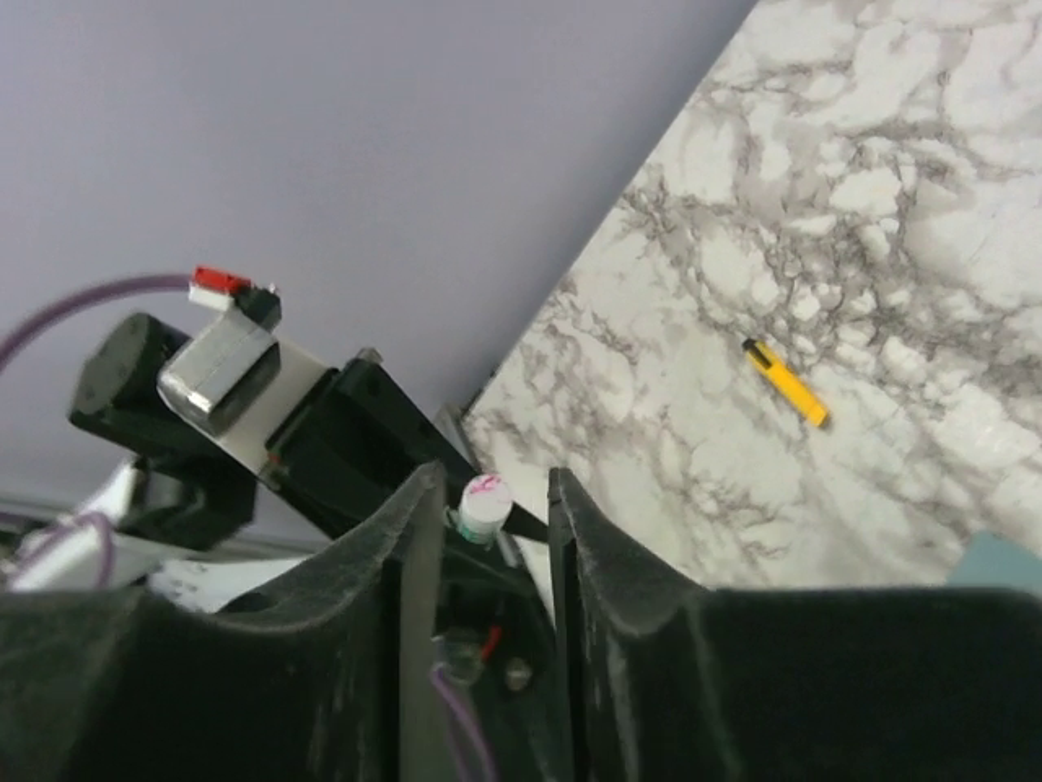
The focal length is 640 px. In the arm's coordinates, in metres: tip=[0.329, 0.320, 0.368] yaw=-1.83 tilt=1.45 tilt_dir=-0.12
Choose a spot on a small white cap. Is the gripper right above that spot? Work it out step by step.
Small white cap: pixel (485, 504)
Going straight down, the gripper lands at: (980, 636)
Error right in the picture ≈ -0.088 m
Error up in the picture ≈ 0.034 m
Picture right, in the arm's axes = (cos(yaw), sin(yaw)) = (cos(-1.83), sin(-1.83)) = (-0.256, -0.967)
Picture up, in the arm's axes = (-sin(yaw), cos(yaw)) = (0.967, -0.256)
Move = error right * picture right + error up * picture up = -0.088 * (-0.256, -0.967) + 0.034 * (0.967, -0.256) = (0.055, 0.076) m
Goal = tip + move = (0.329, 0.320) + (0.055, 0.076) = (0.384, 0.396) m
Length of the move = sqrt(0.055^2 + 0.076^2) = 0.094 m
Lined up (within 0.02 m)? 0.094 >= 0.02, so no
